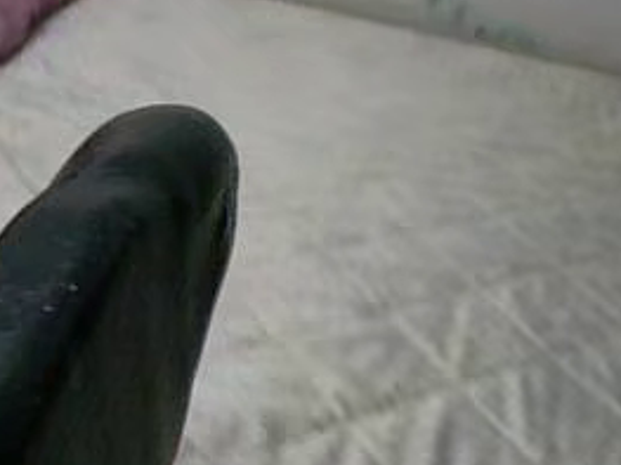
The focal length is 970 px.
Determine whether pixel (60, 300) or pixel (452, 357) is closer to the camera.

pixel (60, 300)

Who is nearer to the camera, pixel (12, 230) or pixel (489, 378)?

pixel (12, 230)

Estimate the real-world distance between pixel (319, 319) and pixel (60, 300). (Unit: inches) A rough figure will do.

approximately 27 inches

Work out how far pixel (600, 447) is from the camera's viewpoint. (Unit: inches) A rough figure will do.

approximately 26 inches

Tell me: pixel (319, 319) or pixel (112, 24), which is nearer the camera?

pixel (319, 319)

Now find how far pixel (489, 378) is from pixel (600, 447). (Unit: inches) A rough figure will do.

approximately 4 inches

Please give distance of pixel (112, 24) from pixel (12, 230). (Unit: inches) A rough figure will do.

approximately 46 inches

